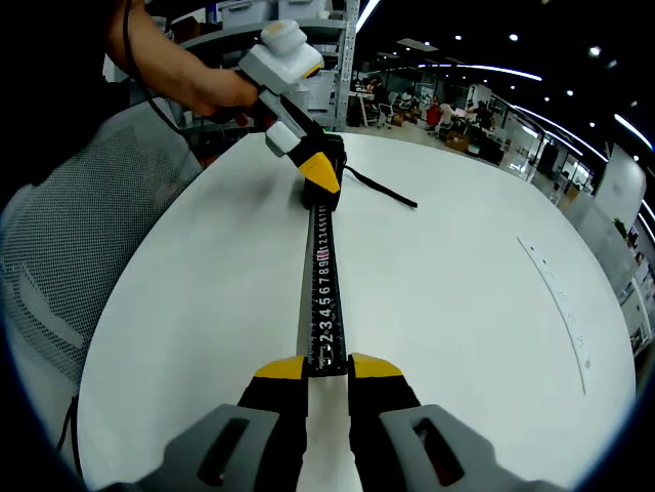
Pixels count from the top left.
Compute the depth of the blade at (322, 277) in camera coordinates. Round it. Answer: 17 cm
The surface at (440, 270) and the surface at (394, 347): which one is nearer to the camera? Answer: the surface at (394, 347)
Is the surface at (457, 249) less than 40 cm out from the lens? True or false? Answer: true
